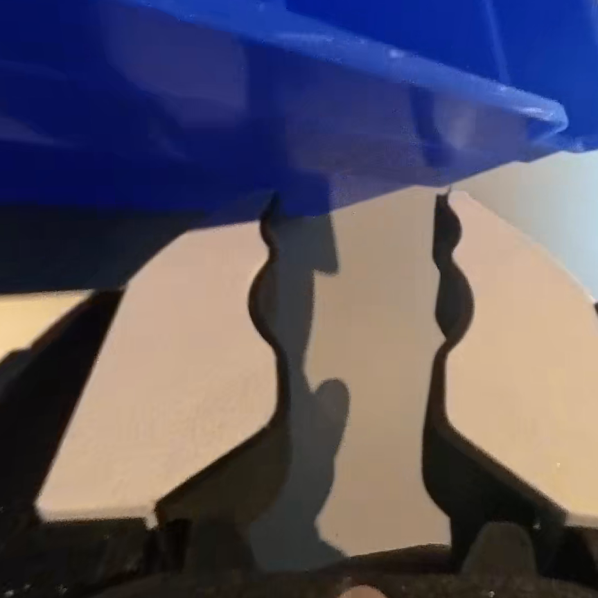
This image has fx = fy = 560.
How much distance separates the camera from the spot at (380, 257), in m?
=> The depth is 0.209 metres.
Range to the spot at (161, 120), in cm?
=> Roughly 9.3 centimetres from the viewpoint.
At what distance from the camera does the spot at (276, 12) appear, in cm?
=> 7.3 centimetres from the camera.
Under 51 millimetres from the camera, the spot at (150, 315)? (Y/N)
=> N
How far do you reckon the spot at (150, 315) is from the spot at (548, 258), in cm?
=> Estimated: 6.9 centimetres.
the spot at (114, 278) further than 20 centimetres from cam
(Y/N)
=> N
